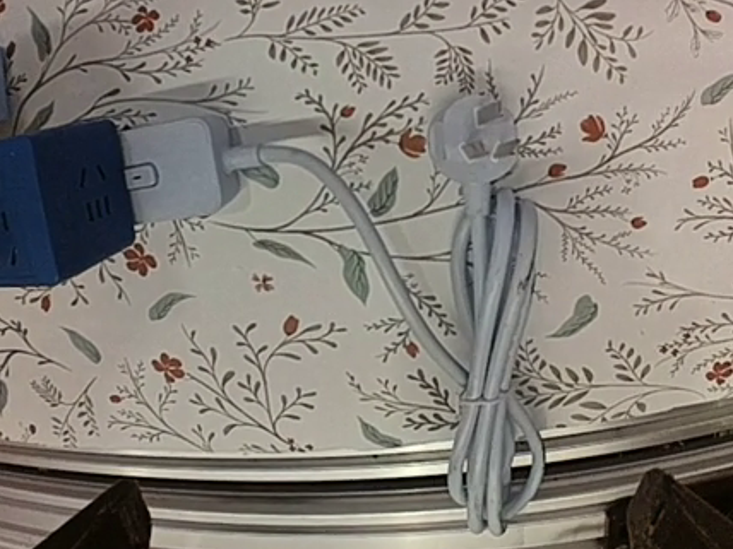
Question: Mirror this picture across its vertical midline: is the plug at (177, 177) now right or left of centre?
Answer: Right

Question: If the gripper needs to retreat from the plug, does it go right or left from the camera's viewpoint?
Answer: Right

